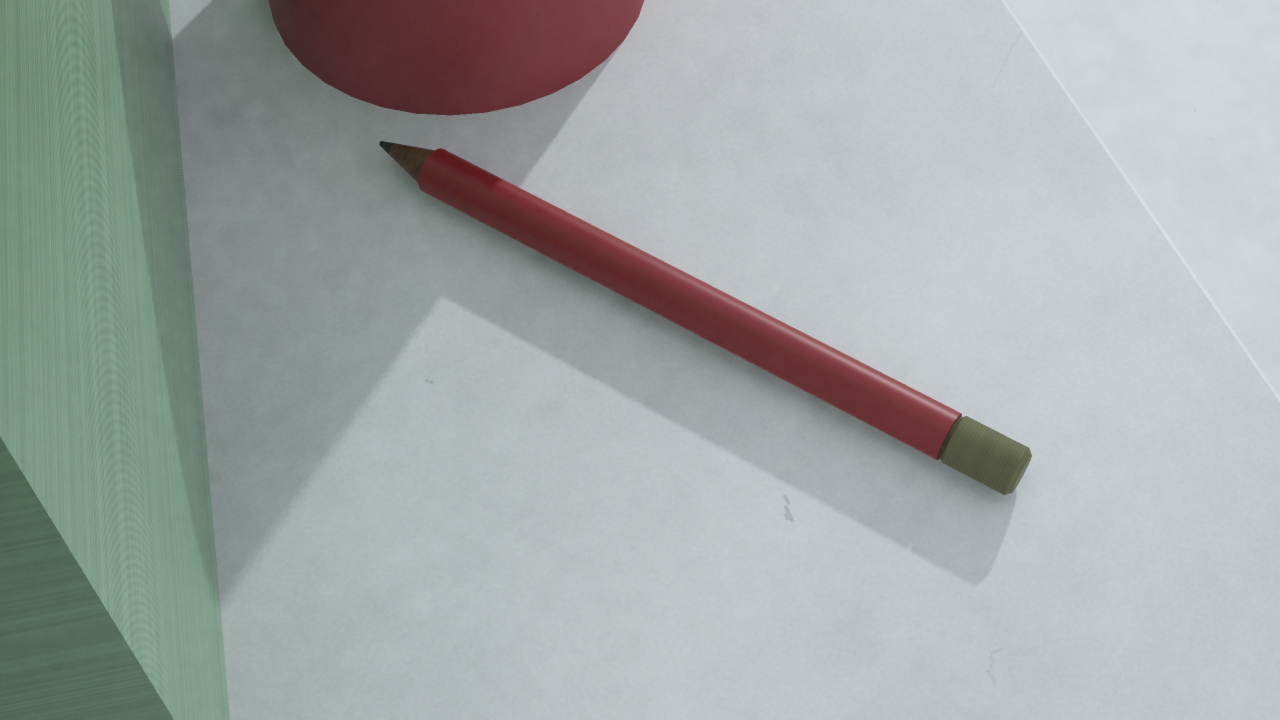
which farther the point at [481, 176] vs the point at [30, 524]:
The point at [481, 176].
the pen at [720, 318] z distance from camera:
31.3 centimetres.
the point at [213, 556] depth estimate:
29.2 centimetres.
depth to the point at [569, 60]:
35.2 centimetres.
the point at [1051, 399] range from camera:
31.3 centimetres.
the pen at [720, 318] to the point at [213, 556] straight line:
10.1 centimetres.
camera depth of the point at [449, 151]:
34.7 centimetres.
